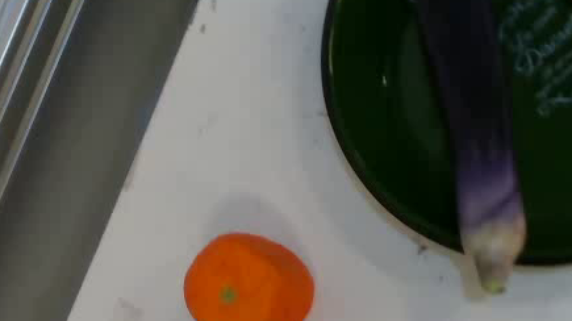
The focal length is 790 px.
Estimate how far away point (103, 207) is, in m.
0.73
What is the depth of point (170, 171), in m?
0.47
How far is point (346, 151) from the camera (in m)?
0.41
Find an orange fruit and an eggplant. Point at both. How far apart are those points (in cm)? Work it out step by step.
Orange fruit: at (247, 294), depth ≈ 39.5 cm
Eggplant: at (472, 109), depth ≈ 39.7 cm
Offset in the image plane ≈ 14.5 cm
Depth offset = 39.7 − 39.5 = 0.2 cm
Total distance = √(offset in the image plane² + depth offset²) = √(14.5² + 0.2²) = 14.5 cm
